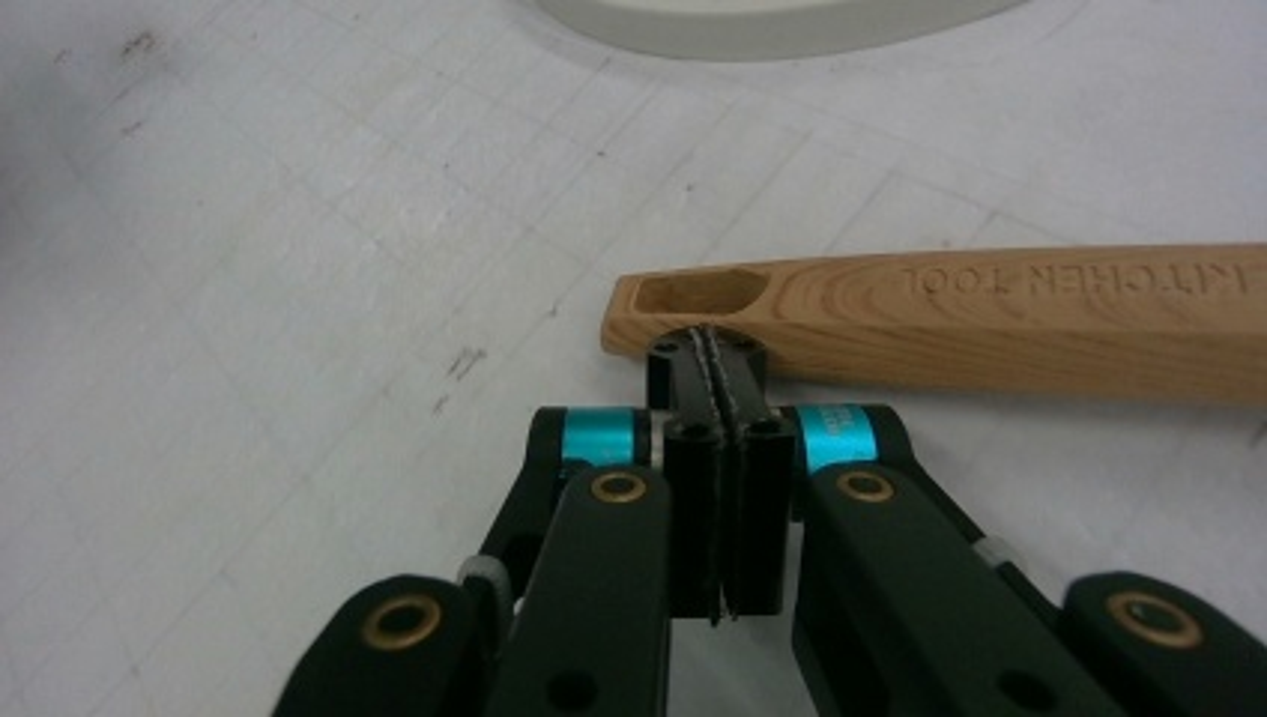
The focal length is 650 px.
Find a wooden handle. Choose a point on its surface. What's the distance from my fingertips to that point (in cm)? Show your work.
Where the fingertips would meet: pixel (684, 395), depth ≈ 11.2 cm
Wooden handle: pixel (1134, 321), depth ≈ 8.2 cm
Forward = object depth - fingertip depth = 8.2 - 11.2 = -3.0 cm
Right of the fingertips ≈ 5.5 cm
Down from the fingertips ≈ -1.1 cm
Total distance = √(forward² + right² + down²) = √((-3.0)² + 5.5² + (-1.1)²) = 6.4 cm
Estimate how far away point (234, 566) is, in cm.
13.0
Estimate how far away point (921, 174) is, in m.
0.117
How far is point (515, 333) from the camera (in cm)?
13.1
